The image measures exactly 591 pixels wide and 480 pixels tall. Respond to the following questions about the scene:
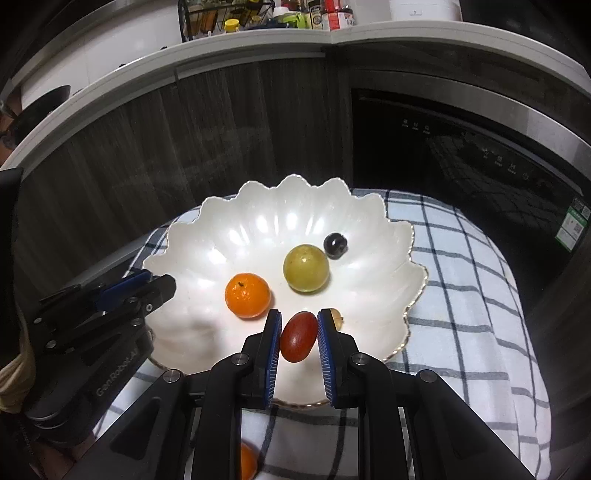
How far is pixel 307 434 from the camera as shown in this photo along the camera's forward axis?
14.3 cm

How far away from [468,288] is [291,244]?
232mm

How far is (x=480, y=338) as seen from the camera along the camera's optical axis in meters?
0.17

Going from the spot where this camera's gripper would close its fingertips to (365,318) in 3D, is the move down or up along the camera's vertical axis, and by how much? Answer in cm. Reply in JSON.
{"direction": "down", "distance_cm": 2.3}

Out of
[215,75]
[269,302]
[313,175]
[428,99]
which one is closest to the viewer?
[269,302]

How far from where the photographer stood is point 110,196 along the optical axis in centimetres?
36.3

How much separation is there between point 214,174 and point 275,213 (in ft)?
0.87

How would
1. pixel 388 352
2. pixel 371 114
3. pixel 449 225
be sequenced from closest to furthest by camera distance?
pixel 388 352 → pixel 449 225 → pixel 371 114

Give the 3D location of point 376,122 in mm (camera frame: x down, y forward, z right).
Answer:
(-315, 455, 187)

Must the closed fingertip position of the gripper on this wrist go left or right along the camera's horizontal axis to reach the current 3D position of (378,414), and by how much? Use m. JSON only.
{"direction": "right", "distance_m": 0.021}

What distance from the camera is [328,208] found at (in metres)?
0.29

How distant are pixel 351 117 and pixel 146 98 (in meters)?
0.50

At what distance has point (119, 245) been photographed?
43.5 cm

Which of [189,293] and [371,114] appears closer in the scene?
[189,293]

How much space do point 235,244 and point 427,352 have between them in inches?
10.38

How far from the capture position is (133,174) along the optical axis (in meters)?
0.37

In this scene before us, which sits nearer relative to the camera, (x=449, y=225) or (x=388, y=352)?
(x=388, y=352)

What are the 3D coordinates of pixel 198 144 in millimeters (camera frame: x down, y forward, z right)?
(-237, 417, -216)

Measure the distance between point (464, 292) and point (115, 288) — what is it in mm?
335

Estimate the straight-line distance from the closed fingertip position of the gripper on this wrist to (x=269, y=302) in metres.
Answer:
0.10

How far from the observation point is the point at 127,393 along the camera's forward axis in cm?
16.3

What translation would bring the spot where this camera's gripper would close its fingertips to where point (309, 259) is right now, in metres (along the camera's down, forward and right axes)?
(-0.032, 0.090, 0.010)

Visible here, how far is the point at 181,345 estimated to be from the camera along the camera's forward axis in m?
0.18

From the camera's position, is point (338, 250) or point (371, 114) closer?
point (338, 250)

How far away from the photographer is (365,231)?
0.855 ft

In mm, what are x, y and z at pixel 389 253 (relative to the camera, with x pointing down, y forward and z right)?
(-1, 224, 95)

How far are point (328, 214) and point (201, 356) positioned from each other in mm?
223
